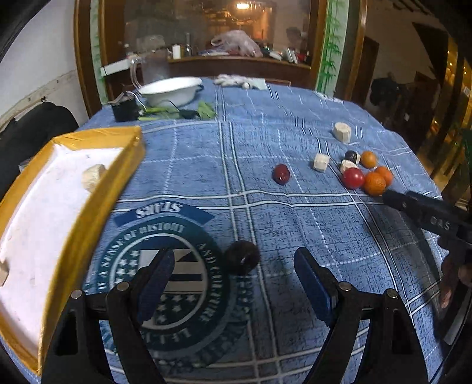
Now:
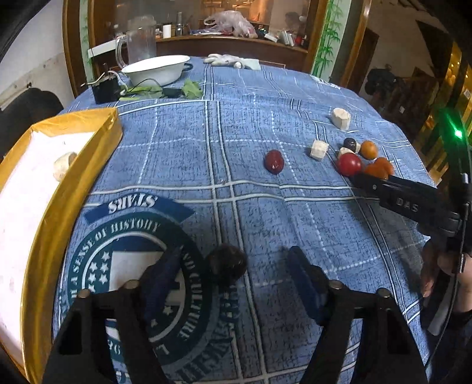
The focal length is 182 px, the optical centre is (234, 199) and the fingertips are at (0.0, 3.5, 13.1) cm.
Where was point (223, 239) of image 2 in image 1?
[239, 238]
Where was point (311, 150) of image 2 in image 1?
[314, 163]
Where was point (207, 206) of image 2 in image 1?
[225, 212]
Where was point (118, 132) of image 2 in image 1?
[142, 148]
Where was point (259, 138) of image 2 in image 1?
[268, 154]
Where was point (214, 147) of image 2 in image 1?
[229, 163]
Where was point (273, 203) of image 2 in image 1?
[280, 208]
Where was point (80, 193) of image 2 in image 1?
[109, 200]
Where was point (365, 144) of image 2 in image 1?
[365, 154]
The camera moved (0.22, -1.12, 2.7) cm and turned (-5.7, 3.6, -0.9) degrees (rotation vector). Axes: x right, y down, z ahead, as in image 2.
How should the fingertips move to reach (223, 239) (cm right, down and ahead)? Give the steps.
In image 1: (239, 238)
Lens distortion: small
Corrected for the turn = (239, 238) rotated by (5.7, -3.6, 0.9) degrees = (227, 219)
Parallax in y = 219 − 239 = -20 px
Pixels from centre = 219 − 199 = 20 px
Depth = (focal length × move down − pixels from centre × move ahead) ÷ parallax = (182 × (-1.12) − 20 × 2.7) ÷ (-20) = (-203.84 − 54) ÷ (-20) = -257.84 ÷ (-20) = 12.9 cm
Right of the camera = (x − centre x) × depth ÷ focal length = (223 − 234) × 12.9 ÷ 182 = -0.8 cm
Down from the camera = (y − centre y) × depth ÷ focal length = (239 − 199) × 12.9 ÷ 182 = 2.8 cm
From the fingertips = (right, down, depth) − fingertips = (-0.8, 2.8, 12.9) − (0.0, 3.5, 13.1) = (-0.8, -0.7, -0.2) cm
Between the fingers? yes
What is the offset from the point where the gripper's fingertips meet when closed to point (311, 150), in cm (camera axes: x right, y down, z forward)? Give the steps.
In image 1: (314, 163)
Lens distortion: small
Corrected for the turn = (314, 163) rotated by (5.7, -3.6, 0.9) degrees = (303, 146)
Parallax in x = 303 − 311 = -8 px, too small to triangulate
Depth by eye ≈ 19.5 cm
Right of the camera ≈ 9.1 cm
Down from the camera ≈ -5.8 cm
From the fingertips = (right, down, depth) − fingertips = (9.1, -5.8, 19.5) − (0.0, 3.5, 13.1) = (9.1, -9.3, 6.4) cm
Between the fingers? no
